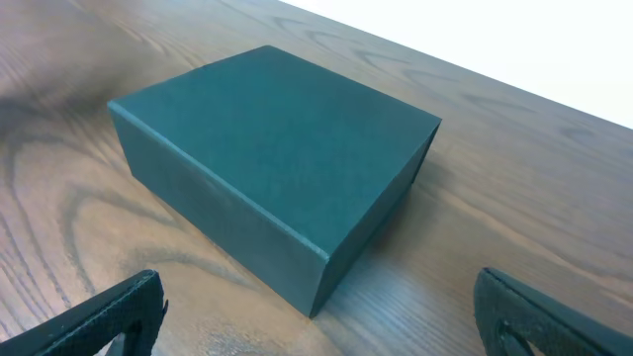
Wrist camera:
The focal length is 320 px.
more remote of the point at (543, 142) and the point at (533, 340): The point at (543, 142)
more remote of the point at (325, 302) and the point at (109, 28): The point at (109, 28)
the point at (339, 172) range from camera: 211 mm
closer: the point at (46, 305) or the point at (14, 194): The point at (46, 305)
range the point at (46, 305) to the point at (109, 28): 480 mm
range the point at (339, 172) to the point at (533, 340): 148 mm
